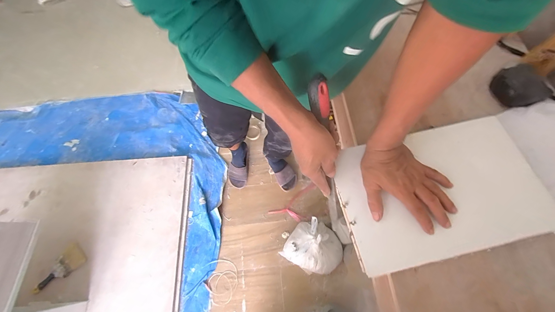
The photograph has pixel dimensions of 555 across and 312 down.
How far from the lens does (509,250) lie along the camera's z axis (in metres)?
0.376

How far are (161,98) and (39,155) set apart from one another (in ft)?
2.353

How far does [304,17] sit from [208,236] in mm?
1093

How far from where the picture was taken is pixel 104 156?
128.3 centimetres

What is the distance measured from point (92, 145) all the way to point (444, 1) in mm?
1631

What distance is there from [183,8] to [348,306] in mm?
1128

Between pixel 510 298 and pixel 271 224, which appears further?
pixel 271 224

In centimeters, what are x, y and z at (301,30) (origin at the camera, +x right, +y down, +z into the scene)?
(2.7, -14.3, 26.6)

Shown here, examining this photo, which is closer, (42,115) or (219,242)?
(219,242)

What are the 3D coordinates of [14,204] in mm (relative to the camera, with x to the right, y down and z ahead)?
(-1311, 242, 1167)

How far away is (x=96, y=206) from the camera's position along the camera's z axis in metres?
1.185

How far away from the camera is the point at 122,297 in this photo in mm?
1019

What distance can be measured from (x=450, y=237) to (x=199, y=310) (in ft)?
3.424

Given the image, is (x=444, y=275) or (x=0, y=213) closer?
(x=444, y=275)

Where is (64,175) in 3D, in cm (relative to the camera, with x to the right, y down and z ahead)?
(-112.0, 10.5, 122.8)

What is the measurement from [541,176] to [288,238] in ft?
2.894

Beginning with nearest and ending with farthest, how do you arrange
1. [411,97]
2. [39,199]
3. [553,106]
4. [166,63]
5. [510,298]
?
[411,97]
[510,298]
[553,106]
[39,199]
[166,63]

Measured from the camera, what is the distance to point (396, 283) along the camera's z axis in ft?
1.209

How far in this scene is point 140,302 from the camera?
1009mm

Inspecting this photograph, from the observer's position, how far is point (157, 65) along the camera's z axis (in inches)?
69.13

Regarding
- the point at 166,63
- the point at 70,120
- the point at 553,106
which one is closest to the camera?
the point at 553,106

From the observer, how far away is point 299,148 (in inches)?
13.38

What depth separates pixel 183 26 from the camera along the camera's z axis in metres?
0.259
